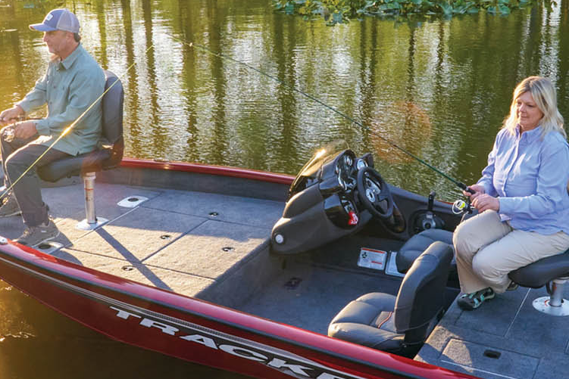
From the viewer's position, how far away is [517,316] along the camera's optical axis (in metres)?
5.06

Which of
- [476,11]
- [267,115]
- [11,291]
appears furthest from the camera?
[476,11]

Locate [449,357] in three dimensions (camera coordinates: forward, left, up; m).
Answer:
(4.64, -0.93, -0.95)

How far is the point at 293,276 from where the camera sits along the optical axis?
6110 millimetres

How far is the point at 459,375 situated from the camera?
14.0 ft

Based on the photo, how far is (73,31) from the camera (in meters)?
6.35

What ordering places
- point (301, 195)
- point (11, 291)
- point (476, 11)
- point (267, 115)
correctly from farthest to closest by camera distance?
point (476, 11) > point (267, 115) > point (11, 291) > point (301, 195)

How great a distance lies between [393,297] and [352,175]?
0.96m

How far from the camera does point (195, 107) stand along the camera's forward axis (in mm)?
11651

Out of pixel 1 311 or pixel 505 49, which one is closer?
pixel 1 311

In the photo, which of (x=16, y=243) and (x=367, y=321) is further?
(x=16, y=243)

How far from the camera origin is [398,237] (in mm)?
5961

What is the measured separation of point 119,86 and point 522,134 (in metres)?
3.27

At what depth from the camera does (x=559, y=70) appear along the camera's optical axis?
1343cm

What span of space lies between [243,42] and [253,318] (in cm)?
1154

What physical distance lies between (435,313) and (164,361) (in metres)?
2.03

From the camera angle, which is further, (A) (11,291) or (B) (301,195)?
(A) (11,291)

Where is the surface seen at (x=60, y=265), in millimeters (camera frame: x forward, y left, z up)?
(5489, 1413, -487)

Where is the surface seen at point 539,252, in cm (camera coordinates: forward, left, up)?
(473, -147, -36)

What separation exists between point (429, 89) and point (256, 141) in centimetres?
334

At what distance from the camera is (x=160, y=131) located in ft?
34.9

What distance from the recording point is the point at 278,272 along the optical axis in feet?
20.1

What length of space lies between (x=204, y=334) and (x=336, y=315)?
0.93 metres
